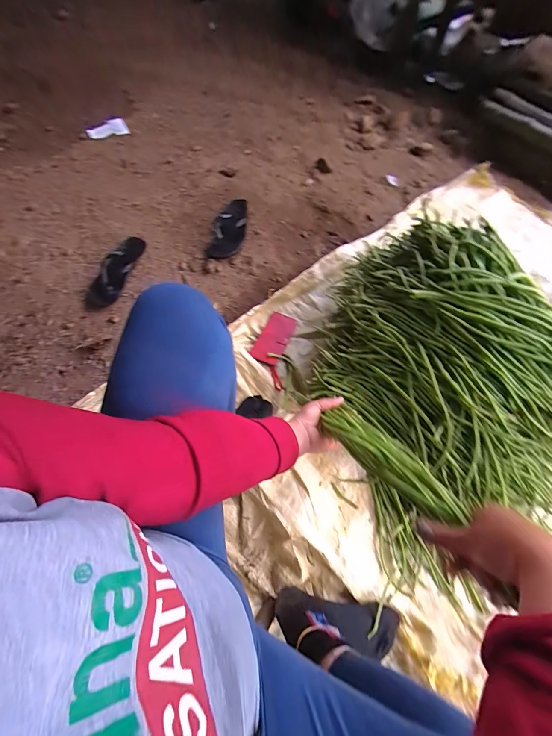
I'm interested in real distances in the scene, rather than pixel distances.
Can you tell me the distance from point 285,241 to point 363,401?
62.9 centimetres

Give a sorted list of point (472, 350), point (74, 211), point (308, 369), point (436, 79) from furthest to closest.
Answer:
point (436, 79)
point (74, 211)
point (308, 369)
point (472, 350)

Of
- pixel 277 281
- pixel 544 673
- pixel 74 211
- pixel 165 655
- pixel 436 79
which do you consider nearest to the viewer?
pixel 544 673

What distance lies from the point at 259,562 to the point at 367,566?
219 mm

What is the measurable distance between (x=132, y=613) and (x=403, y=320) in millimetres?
625

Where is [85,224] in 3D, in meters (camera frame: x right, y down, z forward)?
(-0.655, -0.493, 1.010)

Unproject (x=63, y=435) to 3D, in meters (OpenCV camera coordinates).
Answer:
(-0.161, 0.051, 0.222)

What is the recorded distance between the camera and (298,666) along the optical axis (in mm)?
363

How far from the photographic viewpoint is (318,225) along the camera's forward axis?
101.4 cm

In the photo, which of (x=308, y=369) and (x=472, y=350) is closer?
(x=472, y=350)

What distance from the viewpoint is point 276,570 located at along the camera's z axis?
1.975ft

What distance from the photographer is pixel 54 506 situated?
204 mm

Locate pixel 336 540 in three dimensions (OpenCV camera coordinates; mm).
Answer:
(124, 354, 604)

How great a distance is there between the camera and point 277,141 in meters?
1.212

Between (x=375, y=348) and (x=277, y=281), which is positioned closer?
(x=375, y=348)

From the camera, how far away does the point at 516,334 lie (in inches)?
20.96

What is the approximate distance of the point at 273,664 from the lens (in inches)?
14.15

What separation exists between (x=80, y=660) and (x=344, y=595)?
0.569m

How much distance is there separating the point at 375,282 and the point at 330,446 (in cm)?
41.3

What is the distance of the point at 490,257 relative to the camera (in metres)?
0.569

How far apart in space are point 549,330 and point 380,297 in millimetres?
306

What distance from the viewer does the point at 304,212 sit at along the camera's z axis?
1.088 meters

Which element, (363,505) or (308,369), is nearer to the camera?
(363,505)
